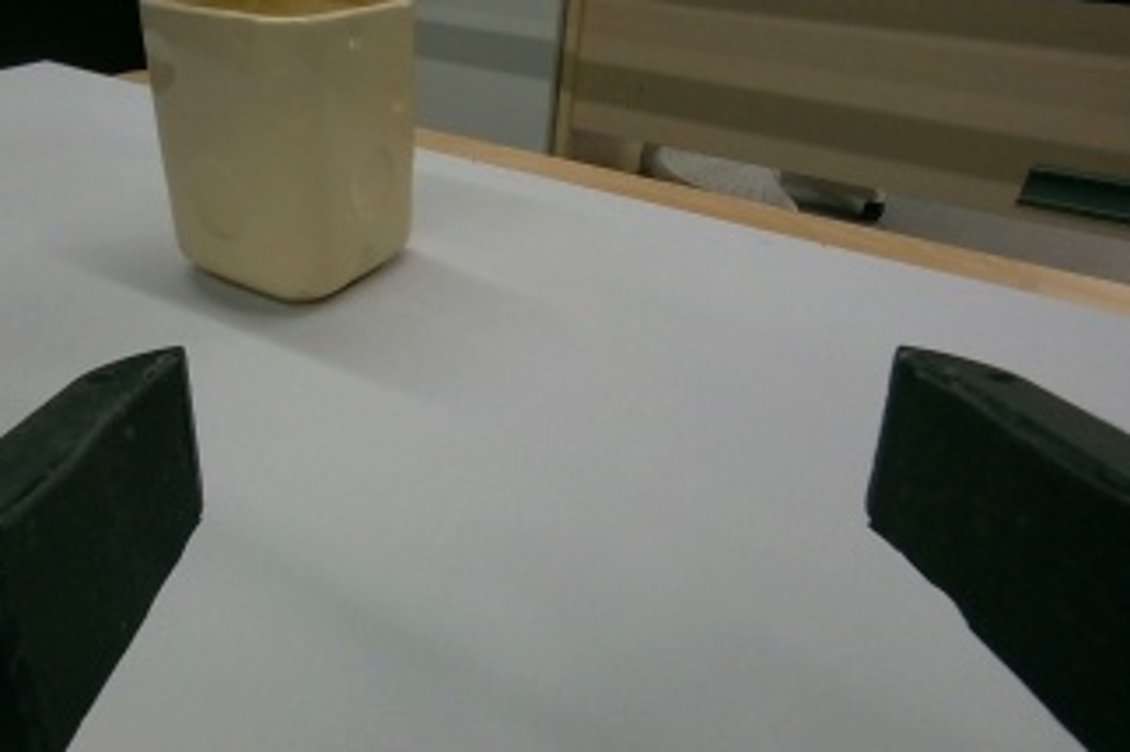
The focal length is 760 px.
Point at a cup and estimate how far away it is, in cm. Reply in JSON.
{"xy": [281, 54], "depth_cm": 24.8}
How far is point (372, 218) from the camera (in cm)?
30.6
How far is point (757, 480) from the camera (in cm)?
23.0
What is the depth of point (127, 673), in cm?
16.7
